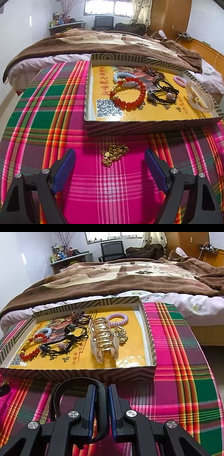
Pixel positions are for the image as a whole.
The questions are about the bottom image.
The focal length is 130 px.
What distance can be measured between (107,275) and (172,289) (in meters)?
0.49

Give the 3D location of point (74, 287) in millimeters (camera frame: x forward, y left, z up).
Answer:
(747, 226, 358)

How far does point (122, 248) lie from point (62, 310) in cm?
243.7

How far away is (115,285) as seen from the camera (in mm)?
690

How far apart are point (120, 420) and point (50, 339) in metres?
0.27

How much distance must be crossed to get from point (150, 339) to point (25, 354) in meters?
0.27

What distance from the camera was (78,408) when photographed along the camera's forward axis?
8.2cm

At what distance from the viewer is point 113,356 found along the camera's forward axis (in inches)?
7.44

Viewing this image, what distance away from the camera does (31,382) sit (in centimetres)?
20.2

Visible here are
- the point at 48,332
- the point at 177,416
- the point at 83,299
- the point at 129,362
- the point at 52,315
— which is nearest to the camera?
the point at 177,416

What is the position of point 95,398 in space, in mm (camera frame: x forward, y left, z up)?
(98, 13, -44)

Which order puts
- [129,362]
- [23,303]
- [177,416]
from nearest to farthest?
1. [177,416]
2. [129,362]
3. [23,303]

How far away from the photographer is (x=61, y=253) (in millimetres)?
1966

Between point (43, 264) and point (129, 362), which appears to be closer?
point (129, 362)

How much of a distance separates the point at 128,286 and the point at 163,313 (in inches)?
15.25

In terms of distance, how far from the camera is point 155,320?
11.63 inches

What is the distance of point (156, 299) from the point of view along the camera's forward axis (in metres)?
0.50

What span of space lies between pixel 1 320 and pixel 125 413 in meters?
0.92

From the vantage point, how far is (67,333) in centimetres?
28.9

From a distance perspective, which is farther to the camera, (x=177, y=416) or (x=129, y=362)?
(x=129, y=362)

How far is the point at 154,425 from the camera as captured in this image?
0.07 metres

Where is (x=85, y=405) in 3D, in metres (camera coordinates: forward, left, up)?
(0.084, 0.019, -0.043)
